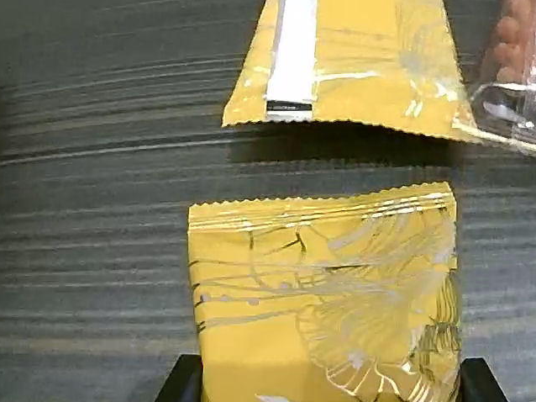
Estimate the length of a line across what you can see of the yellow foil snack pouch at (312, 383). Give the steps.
Physical span ≈ 5.3 cm
Edges: (202, 393), (457, 370)
Apparent span = √((457 - 202)² + (393 - 370)²) = 256 px
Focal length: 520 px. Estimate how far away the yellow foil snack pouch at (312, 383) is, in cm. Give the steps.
Distance from the camera = focal length · physical span / apparent span = 520 · 5.3 / 256 = 10.8 cm
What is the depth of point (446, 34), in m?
0.154
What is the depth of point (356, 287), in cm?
10.7
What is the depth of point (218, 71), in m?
0.166
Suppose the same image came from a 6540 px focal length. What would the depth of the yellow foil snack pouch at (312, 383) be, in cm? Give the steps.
Distance from the camera = focal length · physical span / apparent span = 6540 · 5.3 / 256 = 135.4 cm
